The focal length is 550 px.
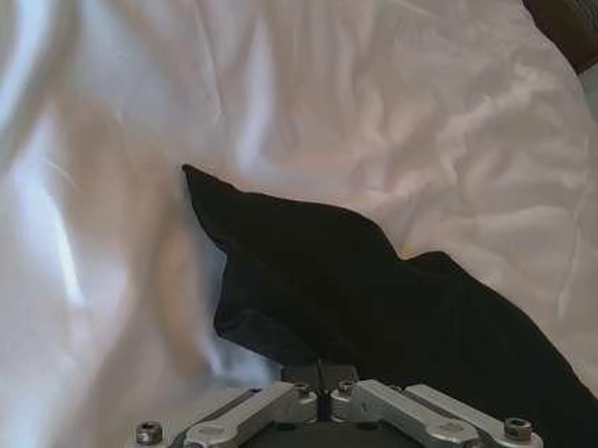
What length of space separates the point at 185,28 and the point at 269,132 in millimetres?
82

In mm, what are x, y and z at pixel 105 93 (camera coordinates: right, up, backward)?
(-88, 60, -253)

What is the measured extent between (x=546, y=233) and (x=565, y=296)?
0.08 m

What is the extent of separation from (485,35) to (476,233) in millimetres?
592

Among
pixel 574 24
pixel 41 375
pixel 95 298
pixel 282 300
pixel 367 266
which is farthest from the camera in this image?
pixel 574 24

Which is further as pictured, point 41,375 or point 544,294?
point 544,294

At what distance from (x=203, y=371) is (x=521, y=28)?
1.25m

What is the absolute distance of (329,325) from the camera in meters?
0.29

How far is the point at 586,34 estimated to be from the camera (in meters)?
2.73

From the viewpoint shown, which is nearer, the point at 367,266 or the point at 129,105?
the point at 129,105

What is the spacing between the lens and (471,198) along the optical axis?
534 millimetres

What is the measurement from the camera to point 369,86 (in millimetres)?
480

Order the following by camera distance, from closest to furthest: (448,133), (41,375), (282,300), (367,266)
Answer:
(41,375)
(282,300)
(367,266)
(448,133)

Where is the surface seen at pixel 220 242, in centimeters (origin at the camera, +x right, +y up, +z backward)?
(-4.0, -1.0, -27.9)

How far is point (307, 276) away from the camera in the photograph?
0.31 m

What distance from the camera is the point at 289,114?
0.37 meters

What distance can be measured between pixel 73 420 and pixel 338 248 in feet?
0.61

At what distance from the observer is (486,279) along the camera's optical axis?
445 millimetres

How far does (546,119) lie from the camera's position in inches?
35.71

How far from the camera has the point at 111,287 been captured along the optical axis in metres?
0.23

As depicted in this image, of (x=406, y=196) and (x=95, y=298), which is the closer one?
(x=95, y=298)

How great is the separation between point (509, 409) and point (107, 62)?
32.7 centimetres

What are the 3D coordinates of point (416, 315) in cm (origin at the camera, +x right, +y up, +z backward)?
(7.6, -5.9, -35.6)
